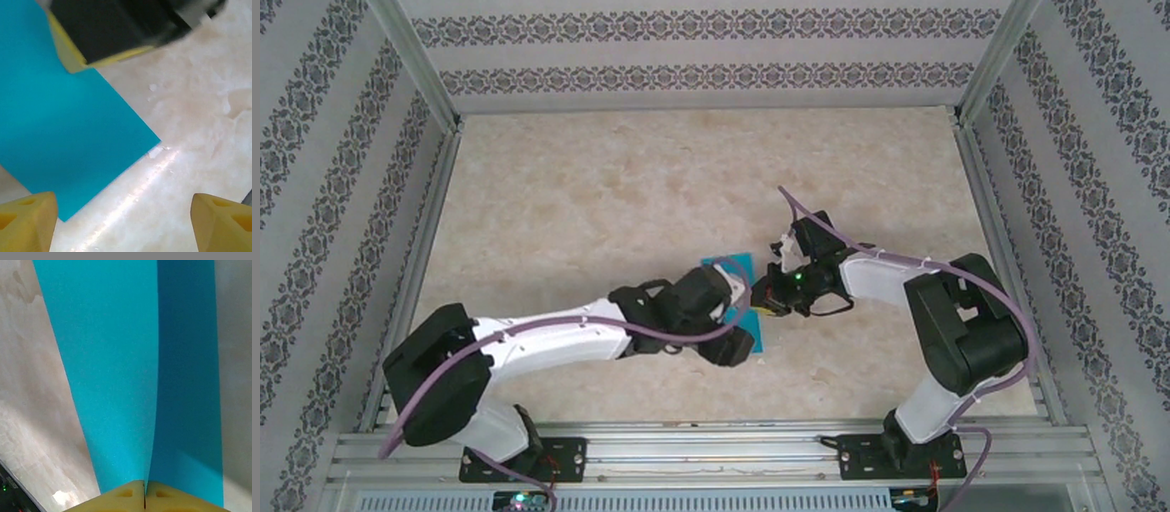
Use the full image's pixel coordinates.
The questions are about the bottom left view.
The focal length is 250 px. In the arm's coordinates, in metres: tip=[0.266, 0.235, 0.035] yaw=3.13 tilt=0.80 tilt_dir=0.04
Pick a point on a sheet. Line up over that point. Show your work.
Sheet: at (123, 357)
Going straight down, the gripper lands at: (171, 472)
Error right in the image ≈ -0.032 m
Error up in the image ≈ 0.041 m
Image right, in the arm's axes = (cos(yaw), sin(yaw)) = (cos(3.13), sin(3.13)) = (-1.000, 0.012)
Image up, in the arm's axes = (-sin(yaw), cos(yaw)) = (-0.012, -1.000)
Move = error right · image right + error up · image up = -0.032 · (-1.000, 0.012) + 0.041 · (-0.012, -1.000) = (0.032, -0.041) m
Goal = tip + move = (0.266, 0.235) + (0.032, -0.041) = (0.298, 0.194) m
Length of the move = √(0.032² + (-0.041)²) = 0.052 m
Lined up already (within 0.02 m)? 0.052 ≥ 0.02, so no
